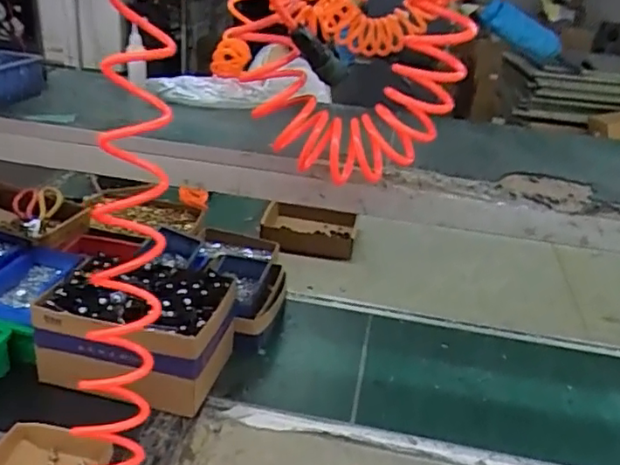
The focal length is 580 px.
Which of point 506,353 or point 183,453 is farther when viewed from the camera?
point 506,353

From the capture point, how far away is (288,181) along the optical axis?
68.6 centimetres

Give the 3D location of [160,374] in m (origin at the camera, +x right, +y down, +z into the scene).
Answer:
(-0.207, 0.196, 0.798)

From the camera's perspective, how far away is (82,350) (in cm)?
82.0

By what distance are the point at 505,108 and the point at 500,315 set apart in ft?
5.041

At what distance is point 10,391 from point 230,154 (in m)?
0.529

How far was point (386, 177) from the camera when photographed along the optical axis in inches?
26.55

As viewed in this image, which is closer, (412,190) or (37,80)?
(412,190)

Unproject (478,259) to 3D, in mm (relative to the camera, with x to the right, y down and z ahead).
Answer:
(357, 56, 1219)

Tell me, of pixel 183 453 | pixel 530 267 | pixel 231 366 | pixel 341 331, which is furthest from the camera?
pixel 530 267

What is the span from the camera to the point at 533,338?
1046 millimetres

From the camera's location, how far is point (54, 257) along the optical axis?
989 millimetres

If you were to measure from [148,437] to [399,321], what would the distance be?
1.670ft

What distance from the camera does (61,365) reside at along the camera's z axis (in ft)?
2.779

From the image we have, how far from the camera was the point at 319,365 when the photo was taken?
3.120ft

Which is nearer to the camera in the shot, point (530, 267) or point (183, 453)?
point (183, 453)

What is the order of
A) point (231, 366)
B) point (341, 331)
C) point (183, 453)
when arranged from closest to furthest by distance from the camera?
point (183, 453)
point (231, 366)
point (341, 331)

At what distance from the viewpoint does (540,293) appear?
1148 mm

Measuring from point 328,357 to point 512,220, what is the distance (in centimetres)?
43.2

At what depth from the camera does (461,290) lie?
3.812ft

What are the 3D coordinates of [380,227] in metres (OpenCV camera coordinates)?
(0.156, -0.011, 1.283)

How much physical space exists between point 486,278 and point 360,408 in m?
0.455

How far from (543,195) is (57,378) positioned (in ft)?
2.365
